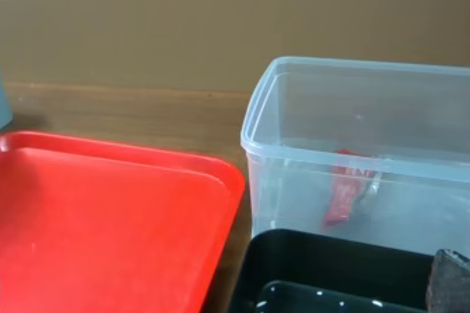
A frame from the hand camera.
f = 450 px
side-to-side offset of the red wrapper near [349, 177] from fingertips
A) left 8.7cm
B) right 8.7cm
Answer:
B)
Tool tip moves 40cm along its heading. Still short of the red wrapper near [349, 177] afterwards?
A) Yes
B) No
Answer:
B)
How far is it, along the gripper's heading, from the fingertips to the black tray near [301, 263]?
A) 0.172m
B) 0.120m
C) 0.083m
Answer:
A)
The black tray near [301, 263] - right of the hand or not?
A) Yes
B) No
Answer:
A)
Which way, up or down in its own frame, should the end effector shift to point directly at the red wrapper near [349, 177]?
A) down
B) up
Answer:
A)
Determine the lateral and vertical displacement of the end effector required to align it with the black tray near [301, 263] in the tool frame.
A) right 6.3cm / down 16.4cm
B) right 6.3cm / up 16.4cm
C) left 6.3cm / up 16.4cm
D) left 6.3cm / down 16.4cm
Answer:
A)
